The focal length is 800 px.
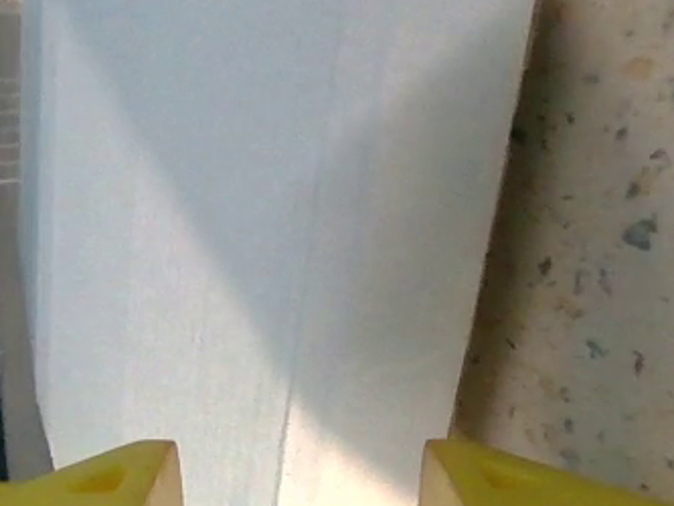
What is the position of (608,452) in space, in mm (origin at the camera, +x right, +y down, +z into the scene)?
(31, 22, 94)

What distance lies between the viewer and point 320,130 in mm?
121

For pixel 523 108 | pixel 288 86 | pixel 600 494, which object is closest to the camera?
pixel 600 494

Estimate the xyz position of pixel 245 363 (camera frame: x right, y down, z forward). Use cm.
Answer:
(-1.7, 2.0, 14.4)

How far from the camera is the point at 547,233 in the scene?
9.9cm

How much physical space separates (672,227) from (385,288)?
0.143ft

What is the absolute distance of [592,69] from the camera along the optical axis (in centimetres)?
9.0

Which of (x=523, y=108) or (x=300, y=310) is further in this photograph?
(x=300, y=310)

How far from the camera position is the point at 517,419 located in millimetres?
107

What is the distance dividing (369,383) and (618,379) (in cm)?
4.0

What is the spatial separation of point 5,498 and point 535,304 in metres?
0.064

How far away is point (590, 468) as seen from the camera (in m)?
0.096

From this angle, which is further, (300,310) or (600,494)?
(300,310)

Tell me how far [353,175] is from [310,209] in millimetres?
12

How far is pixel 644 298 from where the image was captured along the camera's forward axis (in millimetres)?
87

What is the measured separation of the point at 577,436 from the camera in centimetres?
9.8

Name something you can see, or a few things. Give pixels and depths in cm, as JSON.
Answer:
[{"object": "long white panel", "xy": [286, 100], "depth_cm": 12.7}]

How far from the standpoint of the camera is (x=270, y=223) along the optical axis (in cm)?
13.4
